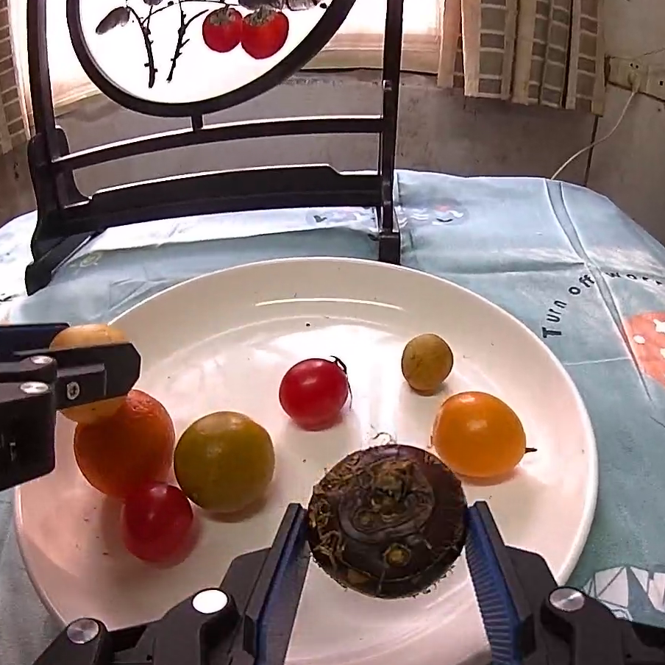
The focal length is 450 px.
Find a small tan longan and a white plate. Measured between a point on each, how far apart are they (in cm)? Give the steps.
Small tan longan: pixel (427, 363), depth ~ 22.2 cm
White plate: pixel (248, 318), depth ~ 26.5 cm
Difference across the image ~ 11.0 cm
Depth difference = 26.5 - 22.2 = 4.3 cm
Distance = sqrt(difference across the image**2 + depth difference**2) = sqrt(11.0**2 + 4.3**2) = 11.8 cm
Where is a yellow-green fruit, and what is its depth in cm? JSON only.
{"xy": [223, 463], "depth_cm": 15.6}
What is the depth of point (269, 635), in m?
0.07
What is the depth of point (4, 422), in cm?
6.4
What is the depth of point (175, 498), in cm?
15.0
